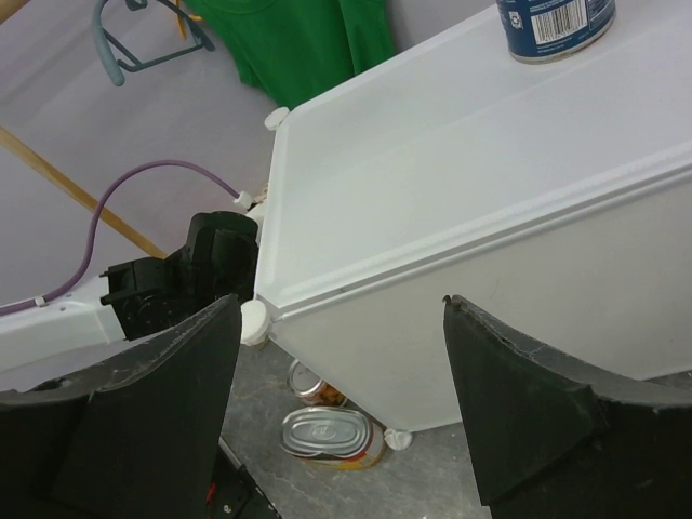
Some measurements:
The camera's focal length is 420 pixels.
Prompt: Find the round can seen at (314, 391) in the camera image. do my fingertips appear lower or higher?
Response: higher

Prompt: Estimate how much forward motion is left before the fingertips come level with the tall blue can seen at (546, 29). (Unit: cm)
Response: about 26.8 centimeters

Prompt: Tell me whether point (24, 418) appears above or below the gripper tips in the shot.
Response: below

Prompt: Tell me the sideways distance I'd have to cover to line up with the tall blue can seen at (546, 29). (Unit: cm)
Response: right 16.1 centimeters

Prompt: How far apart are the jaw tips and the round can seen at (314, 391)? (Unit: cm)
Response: about 44.0 centimeters

